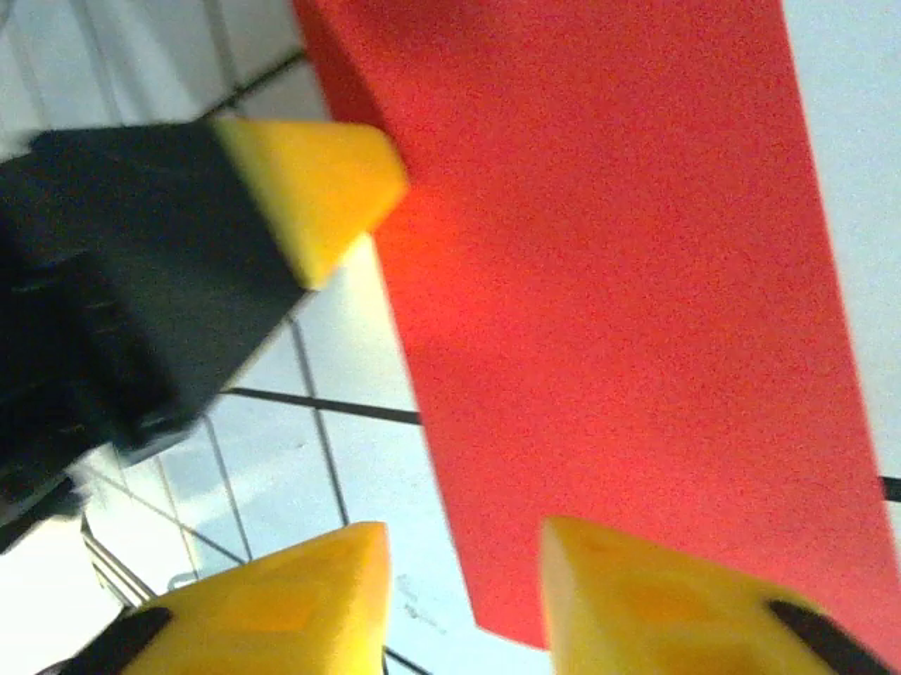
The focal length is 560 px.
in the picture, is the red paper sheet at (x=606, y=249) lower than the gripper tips No.
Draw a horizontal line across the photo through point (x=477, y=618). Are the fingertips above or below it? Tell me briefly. In the photo, the fingertips are above point (x=477, y=618).
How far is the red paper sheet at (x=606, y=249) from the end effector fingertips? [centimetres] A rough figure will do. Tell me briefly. The separation between the fingertips and the red paper sheet at (x=606, y=249) measures 6 cm.
